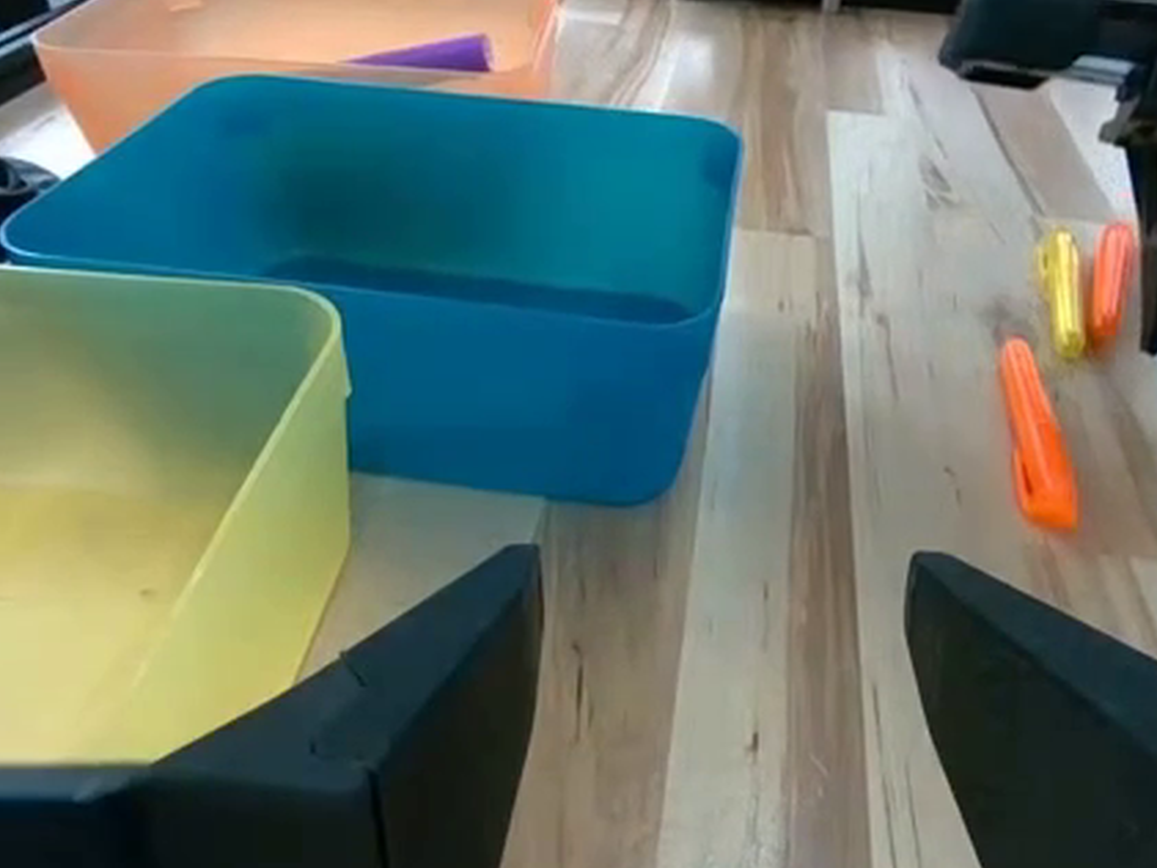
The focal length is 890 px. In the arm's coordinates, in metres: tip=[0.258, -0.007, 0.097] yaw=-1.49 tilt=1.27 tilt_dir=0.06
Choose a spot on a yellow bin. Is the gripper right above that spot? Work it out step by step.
Yellow bin: at (23, 490)
Going straight down, the gripper lands: below the image
Error right in the image ≈ -0.187 m
Error up in the image ≈ 0.117 m
Image right, in the arm's axes = (cos(yaw), sin(yaw)) = (cos(-1.49), sin(-1.49)) = (0.081, -0.997)
Image up, in the arm's axes = (-sin(yaw), cos(yaw)) = (0.997, 0.081)
Move = error right · image right + error up · image up = -0.187 · (0.081, -0.997) + 0.117 · (0.997, 0.081) = (0.102, 0.196) m
New position = tip + move = (0.258, -0.007) + (0.102, 0.196) = (0.360, 0.189) m
Distance to move = √(0.102² + 0.196²) = 0.221 m
Lined up (within 0.02 m)? 0.221 ≥ 0.02, so no
